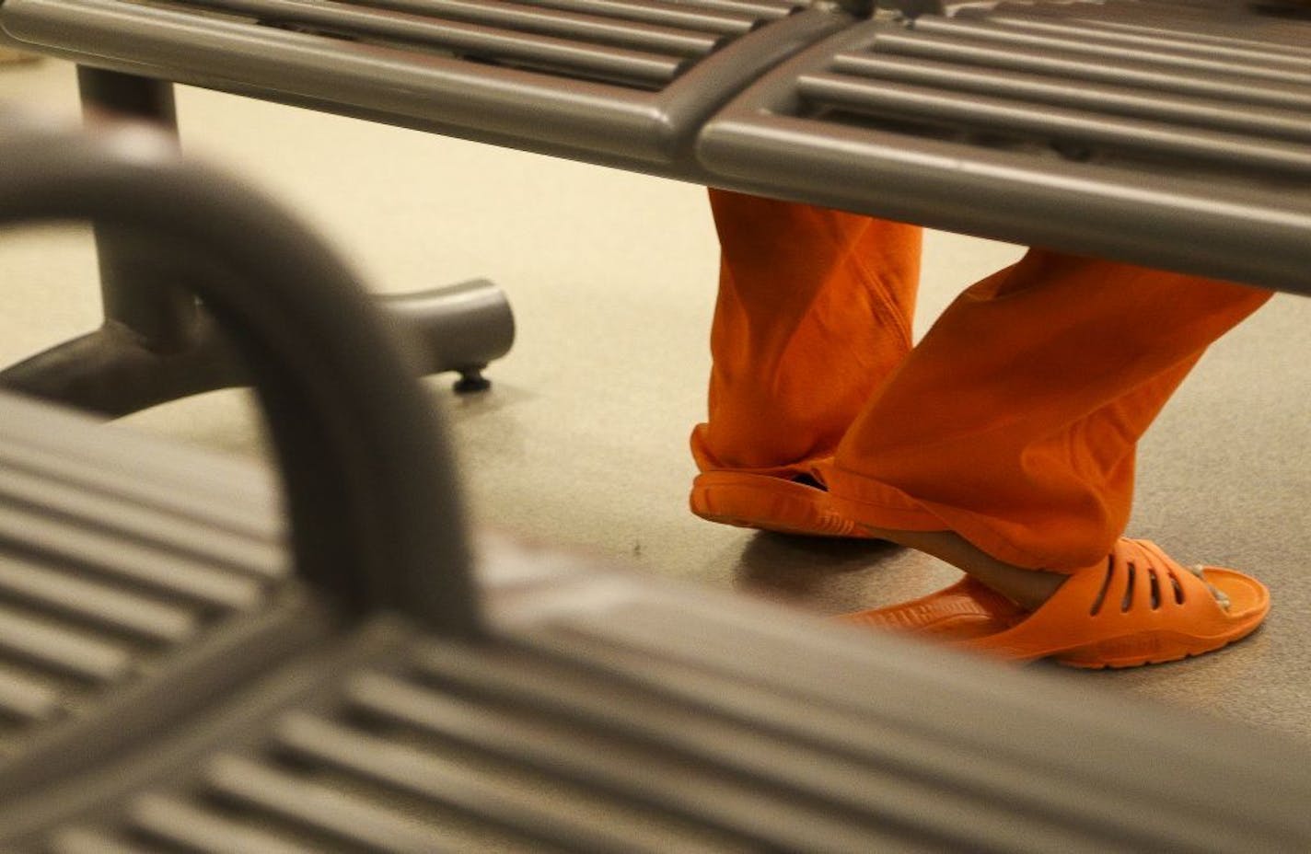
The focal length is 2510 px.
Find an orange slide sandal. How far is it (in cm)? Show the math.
Pixel: (1094, 613)
Edge pixels: (846, 621), (1267, 602)
Size in the image = √((1267 - 846)² + (621 - 602)²) = 421 px
Actual size ≈ 27.0 cm
Depth = focal length × actual size / size in the image = 2510 × 27.0 / 421 = 161.0 cm
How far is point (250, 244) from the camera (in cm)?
91.3
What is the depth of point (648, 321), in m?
2.25
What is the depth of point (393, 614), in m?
0.98
